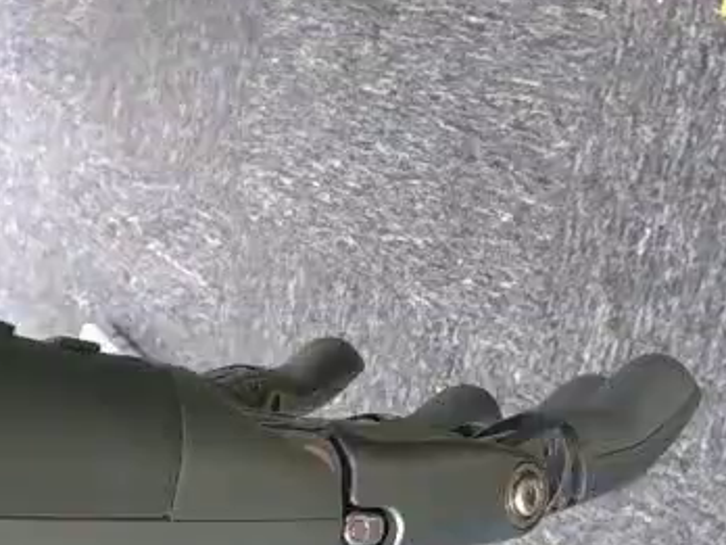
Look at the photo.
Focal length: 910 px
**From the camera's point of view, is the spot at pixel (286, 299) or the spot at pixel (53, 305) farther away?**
The spot at pixel (53, 305).

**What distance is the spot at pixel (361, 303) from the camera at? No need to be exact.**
0.9 metres.

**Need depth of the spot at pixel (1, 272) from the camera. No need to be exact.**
1.7 metres.

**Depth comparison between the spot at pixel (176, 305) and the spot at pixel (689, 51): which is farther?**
The spot at pixel (176, 305).

